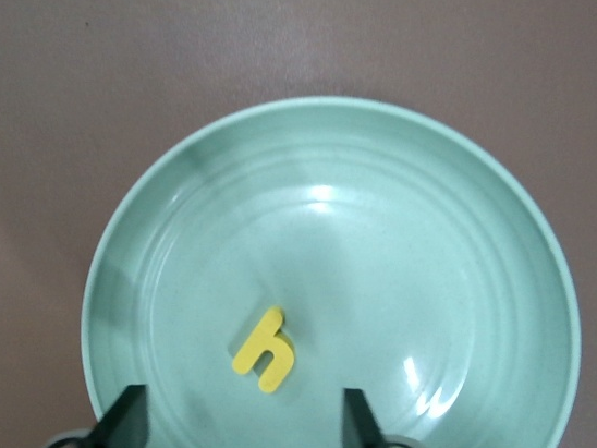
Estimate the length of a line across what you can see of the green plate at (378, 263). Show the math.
True size ~ 19.5 cm
Edge pixels: (82, 335), (569, 271)
Size in pixels = sqrt((569 - 82)**2 + (335 - 271)**2) = 491 px
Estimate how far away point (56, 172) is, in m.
0.201
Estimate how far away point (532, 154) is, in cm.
18.1
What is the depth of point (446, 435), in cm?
18.8
